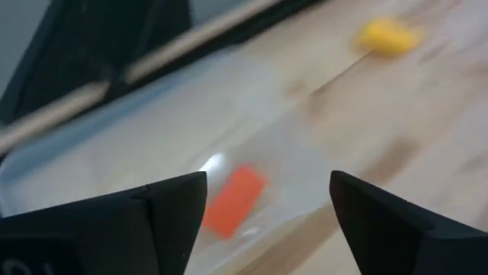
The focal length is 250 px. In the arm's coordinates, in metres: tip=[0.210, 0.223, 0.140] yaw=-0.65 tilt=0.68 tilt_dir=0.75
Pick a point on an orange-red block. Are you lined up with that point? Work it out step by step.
Orange-red block: pixel (235, 200)
Going straight down, the gripper lands at: (240, 203)
Gap right in the image ≈ -0.004 m
Gap up in the image ≈ 0.002 m
Image right, in the arm's axes = (cos(yaw), sin(yaw)) = (cos(-0.65), sin(-0.65)) = (0.796, -0.605)
Image up, in the arm's axes = (-sin(yaw), cos(yaw)) = (0.605, 0.796)
Move = gap right * image right + gap up * image up = -0.004 * (0.796, -0.605) + 0.002 * (0.605, 0.796) = (-0.002, 0.004) m
Goal = tip + move = (0.210, 0.223) + (-0.002, 0.004) = (0.208, 0.227) m
Length of the move = sqrt((-0.002)^2 + 0.004^2) = 0.004 m
Lined up (within 0.02 m)? 0.004 < 0.02, so yes
